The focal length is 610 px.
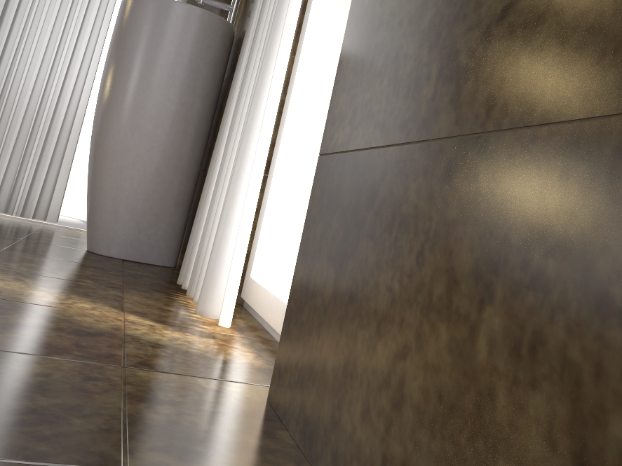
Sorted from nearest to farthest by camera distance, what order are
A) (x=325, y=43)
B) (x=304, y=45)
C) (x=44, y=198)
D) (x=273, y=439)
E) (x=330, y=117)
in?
(x=273, y=439), (x=330, y=117), (x=304, y=45), (x=325, y=43), (x=44, y=198)

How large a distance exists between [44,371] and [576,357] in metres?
0.70

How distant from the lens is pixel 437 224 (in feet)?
1.81

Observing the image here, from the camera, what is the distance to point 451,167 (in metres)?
0.54

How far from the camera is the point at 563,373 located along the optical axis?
384 millimetres

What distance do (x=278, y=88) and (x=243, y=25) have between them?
1.04 meters

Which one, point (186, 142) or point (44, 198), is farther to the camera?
point (44, 198)

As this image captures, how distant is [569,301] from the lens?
39 cm

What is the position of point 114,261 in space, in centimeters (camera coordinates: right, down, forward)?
(-64, 9, 206)

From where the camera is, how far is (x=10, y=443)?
63 centimetres

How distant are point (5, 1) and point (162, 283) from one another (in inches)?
65.1

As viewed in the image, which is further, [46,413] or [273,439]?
[273,439]

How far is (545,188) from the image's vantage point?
0.42 m

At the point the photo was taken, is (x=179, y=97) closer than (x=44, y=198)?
Yes

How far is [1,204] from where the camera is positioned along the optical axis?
263 centimetres

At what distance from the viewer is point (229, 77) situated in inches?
86.1

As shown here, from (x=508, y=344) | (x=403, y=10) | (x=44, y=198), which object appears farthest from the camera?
(x=44, y=198)

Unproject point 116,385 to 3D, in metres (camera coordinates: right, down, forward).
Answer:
(-0.25, 0.19, 0.86)

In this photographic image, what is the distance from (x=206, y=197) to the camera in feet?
5.18

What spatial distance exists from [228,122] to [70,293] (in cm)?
54

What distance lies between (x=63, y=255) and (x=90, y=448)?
55.4 inches

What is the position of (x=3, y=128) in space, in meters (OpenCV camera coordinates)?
(-1.33, -0.44, 2.61)

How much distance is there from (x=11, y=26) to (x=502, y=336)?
275 cm
